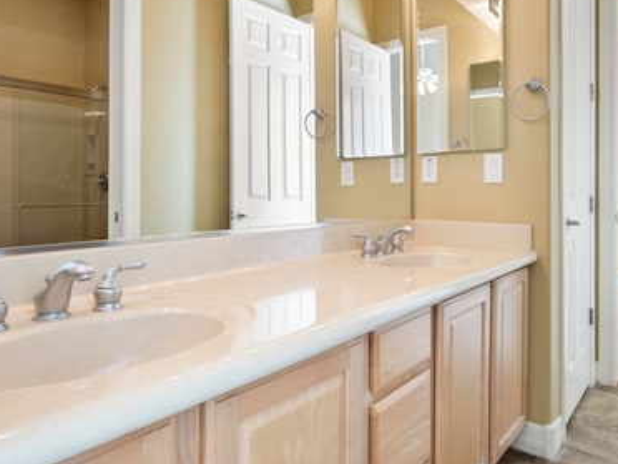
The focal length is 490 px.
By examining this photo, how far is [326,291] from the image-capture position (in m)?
1.16

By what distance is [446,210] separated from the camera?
2092 millimetres

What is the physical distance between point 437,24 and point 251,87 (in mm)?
1055

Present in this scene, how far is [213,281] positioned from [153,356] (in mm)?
355

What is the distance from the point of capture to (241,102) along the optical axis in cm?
144

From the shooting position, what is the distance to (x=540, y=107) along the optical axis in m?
1.77

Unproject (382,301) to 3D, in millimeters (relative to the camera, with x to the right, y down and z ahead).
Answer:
(161, 145, 1035)

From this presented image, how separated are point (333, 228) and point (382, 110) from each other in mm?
639

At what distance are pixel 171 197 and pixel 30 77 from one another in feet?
1.32

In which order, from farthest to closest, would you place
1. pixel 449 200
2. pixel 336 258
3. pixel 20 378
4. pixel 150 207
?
pixel 449 200 > pixel 336 258 > pixel 150 207 > pixel 20 378

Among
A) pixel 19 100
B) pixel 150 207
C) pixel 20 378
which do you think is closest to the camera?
pixel 20 378

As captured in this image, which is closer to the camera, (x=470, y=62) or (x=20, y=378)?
(x=20, y=378)

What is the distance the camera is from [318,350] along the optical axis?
848 mm

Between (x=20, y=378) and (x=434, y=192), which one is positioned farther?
(x=434, y=192)

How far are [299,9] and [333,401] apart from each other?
124 cm

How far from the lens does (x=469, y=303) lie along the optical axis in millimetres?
1382

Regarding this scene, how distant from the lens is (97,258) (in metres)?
1.13

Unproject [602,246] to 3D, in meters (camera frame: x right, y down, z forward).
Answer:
(1.55, 0.08, 2.43)

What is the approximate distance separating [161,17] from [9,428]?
3.34 feet

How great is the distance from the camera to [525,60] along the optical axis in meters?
1.80

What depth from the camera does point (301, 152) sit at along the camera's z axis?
1679 millimetres

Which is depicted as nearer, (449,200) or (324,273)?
(324,273)

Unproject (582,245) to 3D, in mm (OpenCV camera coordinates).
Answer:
(1291, 62, 2180)
